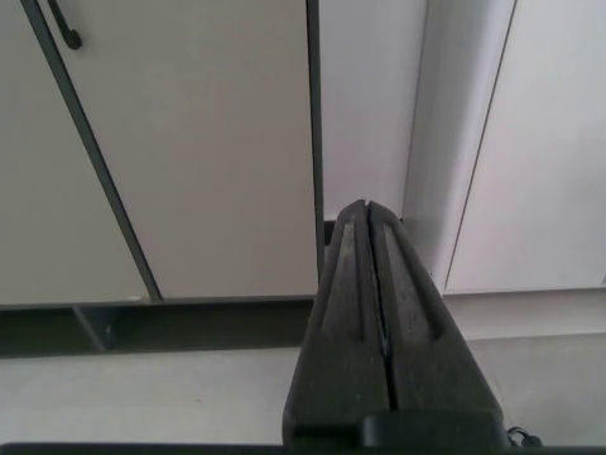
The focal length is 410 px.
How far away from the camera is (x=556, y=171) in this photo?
0.46m

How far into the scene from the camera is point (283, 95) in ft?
1.37

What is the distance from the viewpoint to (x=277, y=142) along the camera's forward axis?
1.469 ft

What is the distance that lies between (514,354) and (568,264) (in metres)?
0.19

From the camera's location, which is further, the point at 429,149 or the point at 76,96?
the point at 429,149

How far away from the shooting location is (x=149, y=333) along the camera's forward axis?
0.69 m

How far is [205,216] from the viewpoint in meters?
0.51

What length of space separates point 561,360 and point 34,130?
0.79 m

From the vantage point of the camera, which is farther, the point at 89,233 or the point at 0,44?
the point at 89,233

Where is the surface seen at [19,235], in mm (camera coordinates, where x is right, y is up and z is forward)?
(-347, -10, 531)

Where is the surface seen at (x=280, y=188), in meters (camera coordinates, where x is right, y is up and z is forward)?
(-0.025, 0.045, 0.486)

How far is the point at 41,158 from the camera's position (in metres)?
0.46

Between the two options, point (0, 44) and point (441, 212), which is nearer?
point (0, 44)

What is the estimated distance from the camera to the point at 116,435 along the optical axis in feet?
2.00

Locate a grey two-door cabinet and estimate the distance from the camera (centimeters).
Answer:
(183, 151), 45.5 centimeters

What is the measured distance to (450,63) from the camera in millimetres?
492

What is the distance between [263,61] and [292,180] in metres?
0.13

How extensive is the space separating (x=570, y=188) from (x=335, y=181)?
40.1cm
